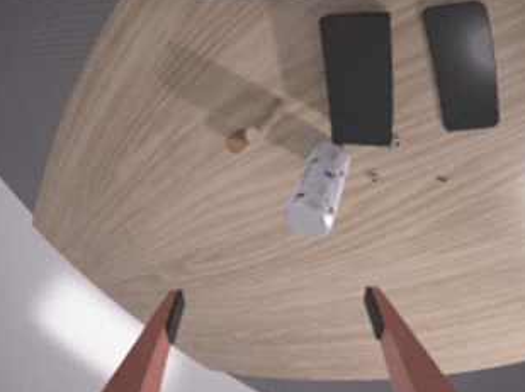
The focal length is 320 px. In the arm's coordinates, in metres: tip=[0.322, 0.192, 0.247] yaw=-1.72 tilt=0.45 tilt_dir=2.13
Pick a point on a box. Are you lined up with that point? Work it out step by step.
Box: at (359, 77)
Going straight down, the gripper lands at: (355, 84)
Gap right in the picture ≈ 0.004 m
Gap up in the picture ≈ 0.009 m
Picture right, in the arm's axes = (cos(yaw), sin(yaw)) = (cos(-1.72), sin(-1.72)) = (-0.149, -0.989)
Picture up, in the arm's axes = (-sin(yaw), cos(yaw)) = (0.989, -0.149)
Move = gap right * picture right + gap up * picture up = 0.004 * (-0.149, -0.989) + 0.009 * (0.989, -0.149) = (0.008, -0.005) m
Goal = tip + move = (0.322, 0.192) + (0.008, -0.005) = (0.330, 0.187) m
Length of the move = sqrt(0.008^2 + (-0.005)^2) = 0.009 m
Lined up (within 0.02 m)? 0.009 < 0.02, so yes
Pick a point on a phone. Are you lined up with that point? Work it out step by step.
Phone: at (463, 65)
Going straight down, the gripper lands at: (355, 84)
Gap right in the picture ≈ 0.114 m
Gap up in the picture ≈ 0.034 m
Picture right, in the arm's axes = (cos(yaw), sin(yaw)) = (cos(-1.72), sin(-1.72)) = (-0.149, -0.989)
Picture up, in the arm's axes = (-sin(yaw), cos(yaw)) = (0.989, -0.149)
Move = gap right * picture right + gap up * picture up = 0.114 * (-0.149, -0.989) + 0.034 * (0.989, -0.149) = (0.017, -0.118) m
Goal = tip + move = (0.322, 0.192) + (0.017, -0.118) = (0.339, 0.074) m
Length of the move = sqrt(0.017^2 + (-0.118)^2) = 0.119 m
Lined up (within 0.02 m)? 0.119 >= 0.02, so no
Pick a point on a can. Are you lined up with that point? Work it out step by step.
Can: at (318, 190)
Going straight down, the gripper lands at: (355, 84)
Gap right in the picture ≈ -0.017 m
Gap up in the picture ≈ -0.101 m
Picture right, in the arm's axes = (cos(yaw), sin(yaw)) = (cos(-1.72), sin(-1.72)) = (-0.149, -0.989)
Picture up, in the arm's axes = (-sin(yaw), cos(yaw)) = (0.989, -0.149)
Move = gap right * picture right + gap up * picture up = -0.017 * (-0.149, -0.989) + (-0.101) * (0.989, -0.149) = (-0.097, 0.032) m
Goal = tip + move = (0.322, 0.192) + (-0.097, 0.032) = (0.225, 0.224) m
Length of the move = sqrt((-0.097)^2 + 0.032^2) = 0.102 m
Lined up (within 0.02 m)? 0.102 >= 0.02, so no
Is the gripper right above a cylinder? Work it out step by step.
Cylinder: at (265, 120)
Going straight down, the gripper lands at: (355, 84)
Gap right in the picture ≈ -0.091 m
Gap up in the picture ≈ -0.053 m
Picture right, in the arm's axes = (cos(yaw), sin(yaw)) = (cos(-1.72), sin(-1.72)) = (-0.149, -0.989)
Picture up, in the arm's axes = (-sin(yaw), cos(yaw)) = (0.989, -0.149)
Move = gap right * picture right + gap up * picture up = -0.091 * (-0.149, -0.989) + (-0.053) * (0.989, -0.149) = (-0.039, 0.098) m
Goal = tip + move = (0.322, 0.192) + (-0.039, 0.098) = (0.283, 0.290) m
Length of the move = sqrt((-0.039)^2 + 0.098^2) = 0.105 m
Lined up (within 0.02 m)? 0.105 >= 0.02, so no
